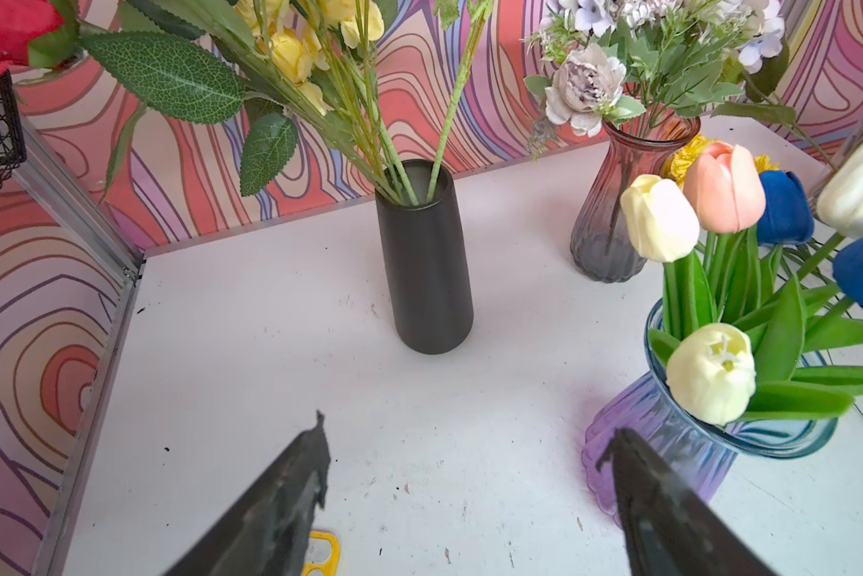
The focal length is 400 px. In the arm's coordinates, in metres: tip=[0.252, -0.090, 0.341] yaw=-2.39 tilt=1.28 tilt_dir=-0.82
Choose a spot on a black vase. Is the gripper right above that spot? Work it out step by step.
Black vase: at (425, 261)
Where the gripper would land: below the image
Gap right in the image ≈ -0.038 m
Gap up in the image ≈ 0.213 m
Image right, in the arm's axes = (cos(yaw), sin(yaw)) = (cos(-2.39), sin(-2.39)) = (-0.731, -0.683)
Image up, in the arm's axes = (-sin(yaw), cos(yaw)) = (0.683, -0.731)
Move = gap right × image right + gap up × image up = -0.038 × (-0.731, -0.683) + 0.213 × (0.683, -0.731) = (0.173, -0.130) m
Target = tip + move = (0.252, -0.090) + (0.173, -0.130) = (0.425, -0.220) m
Distance to move = √(0.173² + (-0.130)²) = 0.216 m
Lined up (within 0.02 m)? 0.216 ≥ 0.02, so no
